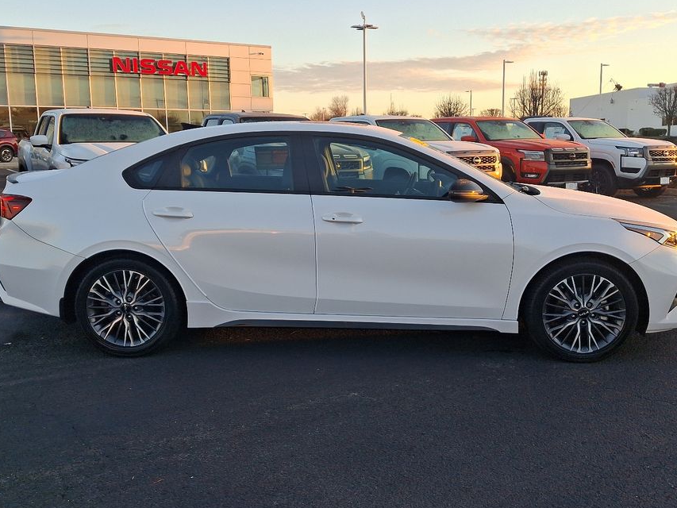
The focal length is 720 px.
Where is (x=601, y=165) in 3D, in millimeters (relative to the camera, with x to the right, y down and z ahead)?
(5927, -1992, 16248)

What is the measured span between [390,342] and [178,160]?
6.87 feet

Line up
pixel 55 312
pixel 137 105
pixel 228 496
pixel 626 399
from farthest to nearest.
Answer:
1. pixel 137 105
2. pixel 55 312
3. pixel 626 399
4. pixel 228 496

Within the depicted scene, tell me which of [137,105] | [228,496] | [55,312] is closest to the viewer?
[228,496]

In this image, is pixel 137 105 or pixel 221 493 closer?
pixel 221 493

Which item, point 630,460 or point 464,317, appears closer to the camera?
point 630,460

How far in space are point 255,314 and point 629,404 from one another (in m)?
2.51

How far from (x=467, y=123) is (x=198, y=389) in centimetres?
1294

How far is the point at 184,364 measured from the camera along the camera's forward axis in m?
5.05

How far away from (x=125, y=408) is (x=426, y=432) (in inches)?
69.9

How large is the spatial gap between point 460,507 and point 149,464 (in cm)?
152

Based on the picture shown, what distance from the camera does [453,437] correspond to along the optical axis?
386 centimetres

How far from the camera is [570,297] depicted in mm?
4998

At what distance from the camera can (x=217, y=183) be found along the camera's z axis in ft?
16.9

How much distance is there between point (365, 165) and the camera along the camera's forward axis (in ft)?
16.8

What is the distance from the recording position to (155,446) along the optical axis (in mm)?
3776

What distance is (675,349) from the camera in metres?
5.35

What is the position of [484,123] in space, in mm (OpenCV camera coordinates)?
(3313, -2963, 16361)

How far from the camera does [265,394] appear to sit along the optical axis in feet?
14.7

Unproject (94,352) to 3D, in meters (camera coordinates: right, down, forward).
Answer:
(-1.81, 0.72, 5.34)

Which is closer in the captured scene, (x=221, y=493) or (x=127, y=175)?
(x=221, y=493)

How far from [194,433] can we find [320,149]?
225 centimetres

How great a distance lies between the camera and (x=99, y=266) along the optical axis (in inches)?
200
